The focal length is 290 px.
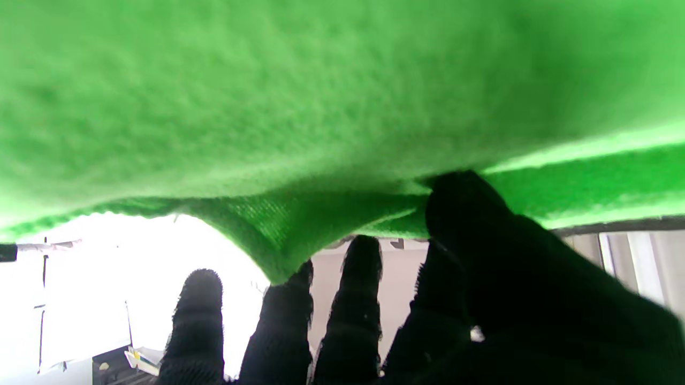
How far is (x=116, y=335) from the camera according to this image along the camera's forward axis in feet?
9.19

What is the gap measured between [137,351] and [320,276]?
8.599ft

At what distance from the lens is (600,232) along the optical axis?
42.3 cm

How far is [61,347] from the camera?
2752mm

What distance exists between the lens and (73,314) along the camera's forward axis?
113.00 inches

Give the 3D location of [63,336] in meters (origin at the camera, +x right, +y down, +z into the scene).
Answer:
(-2.616, 1.350, 2.775)

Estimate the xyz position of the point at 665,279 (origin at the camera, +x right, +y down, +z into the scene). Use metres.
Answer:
(0.445, 0.112, 0.383)

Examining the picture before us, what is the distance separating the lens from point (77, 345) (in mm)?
2854

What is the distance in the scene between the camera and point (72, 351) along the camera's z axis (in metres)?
2.82

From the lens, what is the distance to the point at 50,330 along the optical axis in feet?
8.87

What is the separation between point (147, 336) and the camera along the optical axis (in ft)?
7.61

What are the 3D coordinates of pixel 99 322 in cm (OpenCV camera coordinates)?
(-229.2, 122.8, 282.3)

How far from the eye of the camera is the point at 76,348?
2.84 meters
